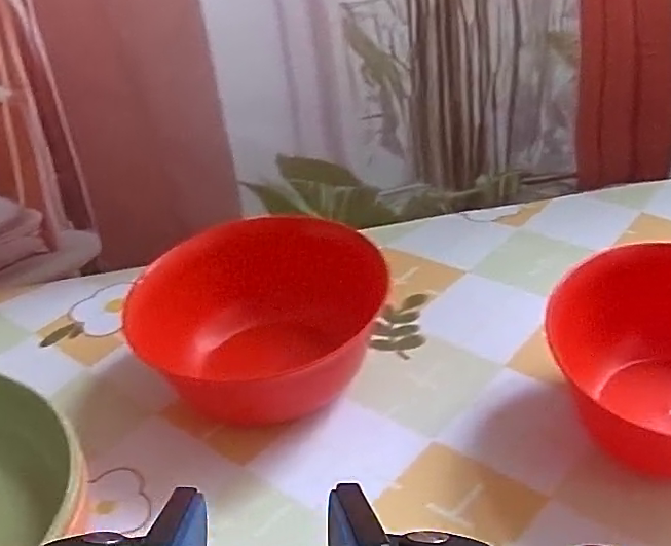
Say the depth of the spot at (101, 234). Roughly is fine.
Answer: 579mm
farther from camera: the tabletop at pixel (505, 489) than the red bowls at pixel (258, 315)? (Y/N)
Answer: N
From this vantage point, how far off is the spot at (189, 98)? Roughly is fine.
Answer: 542mm
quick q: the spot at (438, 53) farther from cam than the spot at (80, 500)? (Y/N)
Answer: Y
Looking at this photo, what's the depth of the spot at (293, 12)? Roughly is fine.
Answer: 528mm
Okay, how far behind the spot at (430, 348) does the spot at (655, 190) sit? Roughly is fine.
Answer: 104mm
